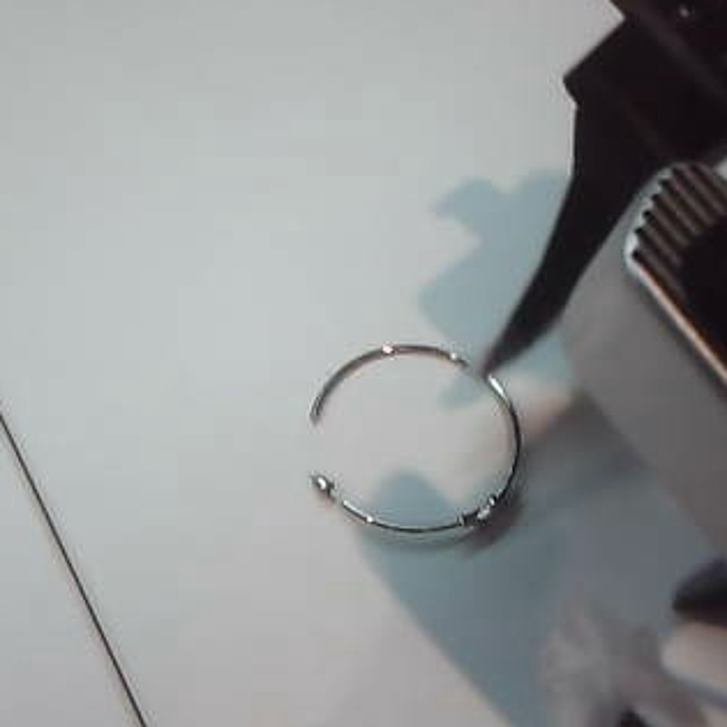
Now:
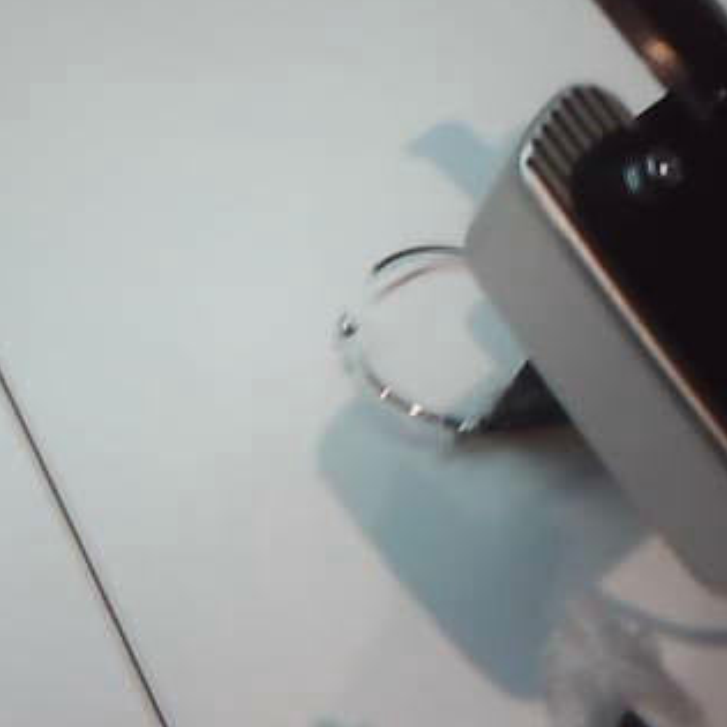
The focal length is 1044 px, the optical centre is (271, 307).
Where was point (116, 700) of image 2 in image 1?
[112, 714]
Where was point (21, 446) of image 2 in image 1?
[21, 461]
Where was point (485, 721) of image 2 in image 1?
out of view
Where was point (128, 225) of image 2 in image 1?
[127, 243]
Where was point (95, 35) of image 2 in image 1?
[97, 56]
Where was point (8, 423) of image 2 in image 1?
[7, 439]
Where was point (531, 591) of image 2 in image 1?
[525, 608]
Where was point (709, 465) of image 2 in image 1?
moved
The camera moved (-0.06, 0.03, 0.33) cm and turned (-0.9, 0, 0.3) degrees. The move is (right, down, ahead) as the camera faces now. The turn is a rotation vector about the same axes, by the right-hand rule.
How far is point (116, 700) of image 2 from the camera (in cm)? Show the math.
Same point in image 1: (112, 714)
Lens distortion: small
Without the rotation = (112, 714) rotated by (0.9, 0, -0.3) degrees = (115, 696)
Disparity in y = 696 - 700 = -4 px, too small to triangulate
Estimated depth ≈ 23.6 cm
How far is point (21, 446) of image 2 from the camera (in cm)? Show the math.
Same point in image 1: (21, 461)
Lens distortion: small
Without the rotation = (21, 461) rotated by (0.9, 0, -0.3) degrees = (22, 446)
Disparity in x = 22 - 21 = 1 px, too small to triangulate
Estimated depth ≈ 26.4 cm
